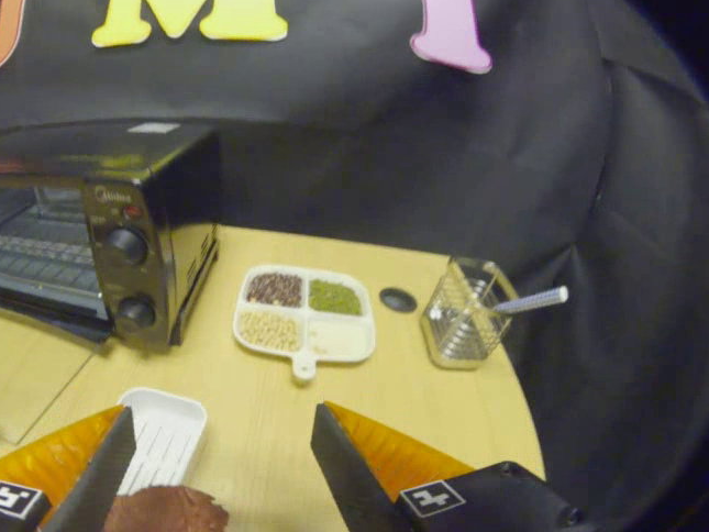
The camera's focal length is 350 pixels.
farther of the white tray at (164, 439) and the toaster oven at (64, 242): toaster oven
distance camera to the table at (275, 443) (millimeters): 258
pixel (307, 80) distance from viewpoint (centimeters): 52
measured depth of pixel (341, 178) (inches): 25
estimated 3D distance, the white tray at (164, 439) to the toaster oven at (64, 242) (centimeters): 32
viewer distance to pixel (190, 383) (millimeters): 286
